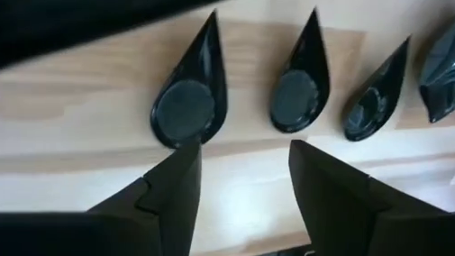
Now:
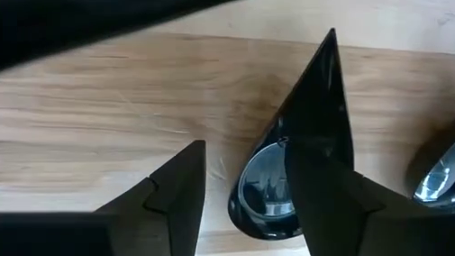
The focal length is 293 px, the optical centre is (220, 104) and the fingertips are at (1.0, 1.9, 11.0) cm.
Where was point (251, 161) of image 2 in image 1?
[165, 95]
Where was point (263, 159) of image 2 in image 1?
[173, 93]
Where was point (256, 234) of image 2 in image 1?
[170, 144]
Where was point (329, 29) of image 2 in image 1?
[210, 8]
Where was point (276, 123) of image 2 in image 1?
[179, 69]
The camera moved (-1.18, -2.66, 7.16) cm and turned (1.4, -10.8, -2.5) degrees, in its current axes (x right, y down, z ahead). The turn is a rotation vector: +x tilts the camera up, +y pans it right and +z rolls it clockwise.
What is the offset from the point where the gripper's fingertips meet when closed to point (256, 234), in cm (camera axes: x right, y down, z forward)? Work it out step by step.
Match in image 1: (170, 144)
Lens distortion: small
Corrected for the turn = (170, 144) rotated by (-1.4, 10.8, 2.5) degrees = (224, 150)
Parallax in y = 150 - 234 = -84 px
Pixels from centre = 150 - 104 = 46 px
Depth = (focal length * move down - pixels from centre * move ahead) / parallax = (293 * (-2.66) - 46 * 7.16) / (-84) = (-779.38 - 329.36) / (-84) = -1108.74 / (-84) = 13.2 cm
Right of the camera = (x - centre x) * depth / focal length = (256 - 220) * 13.2 / 293 = 1.6 cm
Down from the camera = (y - centre y) * depth / focal length = (234 - 104) * 13.2 / 293 = 5.9 cm
From the fingertips = (right, down, depth) - fingertips = (1.6, 5.9, 13.2) - (1.0, 1.9, 11.0) = (0.6, 4.0, 2.2) cm
Is that point where the fingertips would close? no
